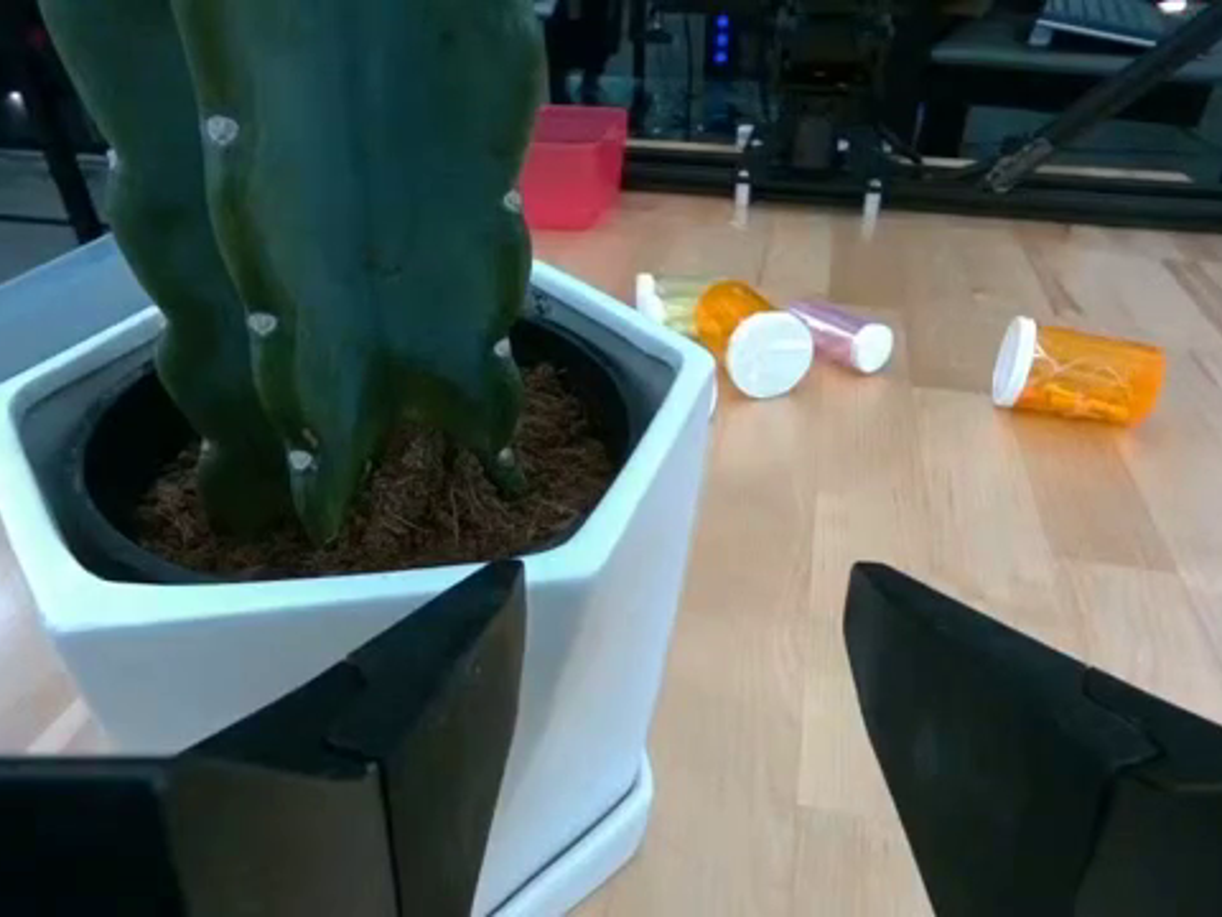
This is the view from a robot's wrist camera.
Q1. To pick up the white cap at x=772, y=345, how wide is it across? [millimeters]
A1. 47 mm

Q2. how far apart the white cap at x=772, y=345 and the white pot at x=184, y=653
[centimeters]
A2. 35.6 cm

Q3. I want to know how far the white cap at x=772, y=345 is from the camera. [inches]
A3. 16.7 in

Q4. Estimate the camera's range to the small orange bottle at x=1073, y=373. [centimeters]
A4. 40.8 cm

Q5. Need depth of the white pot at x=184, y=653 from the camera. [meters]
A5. 0.110 m

